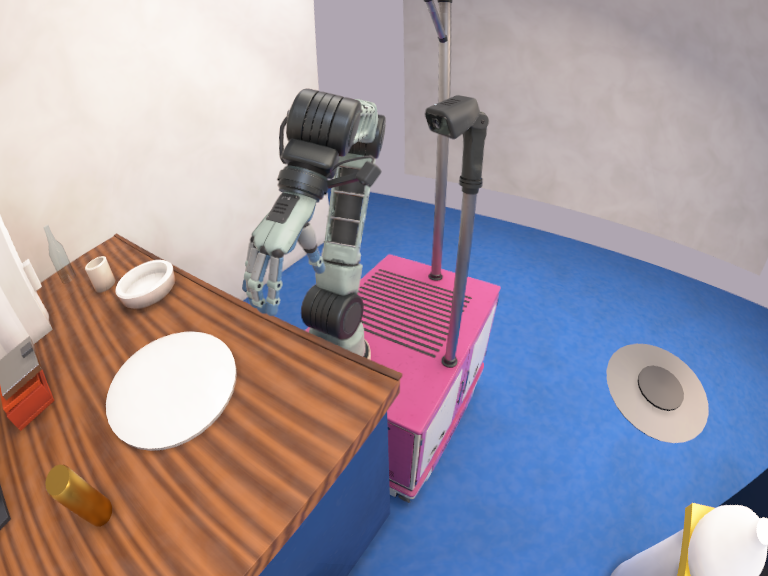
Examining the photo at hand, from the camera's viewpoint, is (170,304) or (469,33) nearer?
(170,304)

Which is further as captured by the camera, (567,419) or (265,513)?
(567,419)

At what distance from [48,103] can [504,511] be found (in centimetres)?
256.6

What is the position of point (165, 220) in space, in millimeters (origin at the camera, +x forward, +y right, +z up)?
(1639, -1183, 365)

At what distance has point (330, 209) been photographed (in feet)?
2.728

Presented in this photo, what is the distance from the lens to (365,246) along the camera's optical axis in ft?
9.525

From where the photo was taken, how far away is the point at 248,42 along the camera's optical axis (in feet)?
5.425

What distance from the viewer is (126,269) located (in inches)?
42.46

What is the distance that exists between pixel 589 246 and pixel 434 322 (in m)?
2.465

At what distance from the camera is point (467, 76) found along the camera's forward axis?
3.366m

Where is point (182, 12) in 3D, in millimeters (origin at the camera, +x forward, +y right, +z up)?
(1219, -1041, 1423)

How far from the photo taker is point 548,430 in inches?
57.62

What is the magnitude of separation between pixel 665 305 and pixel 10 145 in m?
4.050

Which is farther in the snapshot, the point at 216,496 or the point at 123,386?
the point at 123,386

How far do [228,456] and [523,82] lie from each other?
3.962m

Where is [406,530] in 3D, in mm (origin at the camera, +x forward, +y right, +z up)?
(1138, 87, -934)

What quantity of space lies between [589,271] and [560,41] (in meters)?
2.351

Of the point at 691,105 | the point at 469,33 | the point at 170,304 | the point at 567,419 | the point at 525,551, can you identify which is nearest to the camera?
the point at 170,304

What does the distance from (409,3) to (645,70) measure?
2.669 meters

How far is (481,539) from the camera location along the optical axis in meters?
1.083

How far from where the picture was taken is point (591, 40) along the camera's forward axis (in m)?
2.463

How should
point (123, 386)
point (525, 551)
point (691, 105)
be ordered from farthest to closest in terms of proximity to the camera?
point (691, 105) → point (525, 551) → point (123, 386)

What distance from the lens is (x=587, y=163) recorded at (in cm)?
319.7
